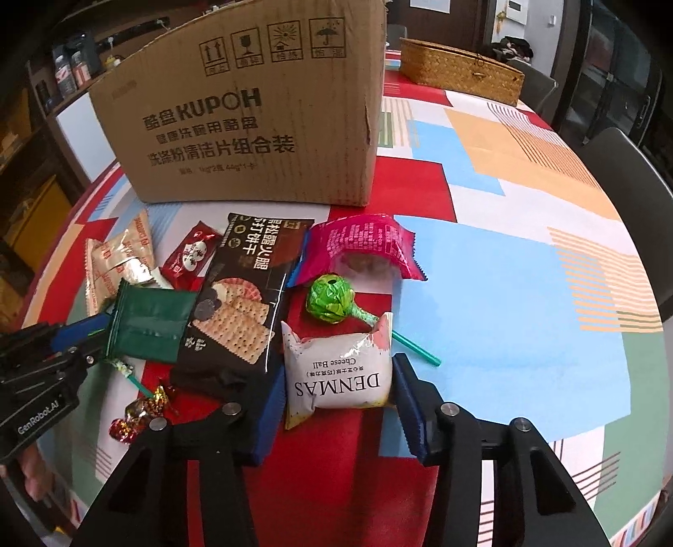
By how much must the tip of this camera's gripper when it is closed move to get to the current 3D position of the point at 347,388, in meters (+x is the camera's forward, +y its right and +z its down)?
(-0.029, 0.002, 0.003)

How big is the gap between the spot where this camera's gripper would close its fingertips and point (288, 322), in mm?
37

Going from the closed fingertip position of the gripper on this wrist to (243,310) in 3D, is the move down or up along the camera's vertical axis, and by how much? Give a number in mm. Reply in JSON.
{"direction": "up", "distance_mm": 26}

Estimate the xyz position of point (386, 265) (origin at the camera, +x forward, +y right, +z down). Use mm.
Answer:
(159, 29, -15)

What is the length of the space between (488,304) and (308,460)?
0.446ft

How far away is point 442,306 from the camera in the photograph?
5.67 inches

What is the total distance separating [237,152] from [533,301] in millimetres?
226

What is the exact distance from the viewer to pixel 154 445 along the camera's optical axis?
53 millimetres

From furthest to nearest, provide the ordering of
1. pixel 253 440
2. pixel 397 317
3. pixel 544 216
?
pixel 544 216 → pixel 397 317 → pixel 253 440

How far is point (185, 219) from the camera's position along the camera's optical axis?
0.192 m

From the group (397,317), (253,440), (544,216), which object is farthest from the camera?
(544,216)

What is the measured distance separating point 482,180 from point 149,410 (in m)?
0.317

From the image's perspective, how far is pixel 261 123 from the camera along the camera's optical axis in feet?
0.415

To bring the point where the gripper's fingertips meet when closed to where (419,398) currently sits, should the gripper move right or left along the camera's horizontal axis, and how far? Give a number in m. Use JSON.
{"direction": "right", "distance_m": 0.027}

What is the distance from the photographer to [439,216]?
18.1 cm

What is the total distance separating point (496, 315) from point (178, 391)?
7.76 inches

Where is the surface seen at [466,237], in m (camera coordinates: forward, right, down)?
(0.170, 0.091, -0.038)

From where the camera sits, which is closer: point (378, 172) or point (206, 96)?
point (206, 96)

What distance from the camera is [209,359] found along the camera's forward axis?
0.111m

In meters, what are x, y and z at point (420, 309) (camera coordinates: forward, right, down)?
(0.144, 0.046, 0.011)

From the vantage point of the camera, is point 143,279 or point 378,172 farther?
point 378,172

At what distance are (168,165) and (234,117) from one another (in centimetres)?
8.2

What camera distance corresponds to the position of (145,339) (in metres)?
0.118

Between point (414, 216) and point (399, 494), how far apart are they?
178 mm

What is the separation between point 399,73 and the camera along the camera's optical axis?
417 millimetres

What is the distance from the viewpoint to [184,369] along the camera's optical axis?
0.109 m

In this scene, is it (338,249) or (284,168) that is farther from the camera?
(284,168)
